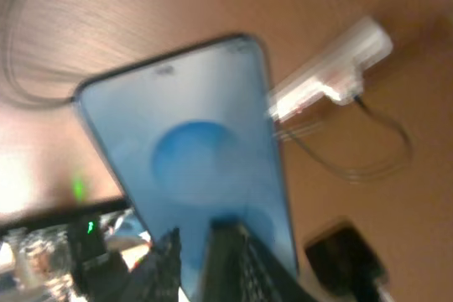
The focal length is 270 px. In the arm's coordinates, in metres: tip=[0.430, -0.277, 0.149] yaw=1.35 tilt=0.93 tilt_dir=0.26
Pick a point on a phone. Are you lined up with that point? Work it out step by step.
Phone: pixel (171, 173)
Going straight down, the gripper lands at: (187, 201)
Gap right in the image ≈ 0.000 m
Gap up in the image ≈ 0.004 m
Image right, in the arm's axes = (cos(yaw), sin(yaw)) = (cos(1.35), sin(1.35)) = (0.219, 0.976)
Image up, in the arm's axes = (-sin(yaw), cos(yaw)) = (-0.976, 0.219)
Move = gap right × image right + gap up × image up = 0.000 × (0.219, 0.976) + 0.004 × (-0.976, 0.219) = (-0.004, 0.001) m
Target = tip + move = (0.430, -0.277) + (-0.004, 0.001) = (0.426, -0.276) m
Length of the move = √((-0.004)² + 0.001²) = 0.004 m
Lined up (within 0.02 m)? 0.004 < 0.02, so yes
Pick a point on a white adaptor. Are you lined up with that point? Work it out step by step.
White adaptor: pixel (328, 76)
Going straight down, the gripper lands at: (187, 201)
Gap right in the image ≈ 0.263 m
Gap up in the image ≈ -0.240 m (measured parallel to the ground, though from here the point appears above the landing spot)
Image right, in the arm's axes = (cos(yaw), sin(yaw)) = (cos(1.35), sin(1.35)) = (0.219, 0.976)
Image up, in the arm's axes = (-sin(yaw), cos(yaw)) = (-0.976, 0.219)
Move = gap right × image right + gap up × image up = 0.263 × (0.219, 0.976) + (-0.240) × (-0.976, 0.219) = (0.292, 0.204) m
Target = tip + move = (0.430, -0.277) + (0.292, 0.204) = (0.722, -0.073) m
Length of the move = √(0.292² + 0.204²) = 0.356 m
Lined up (within 0.02 m)? 0.356 ≥ 0.02, so no
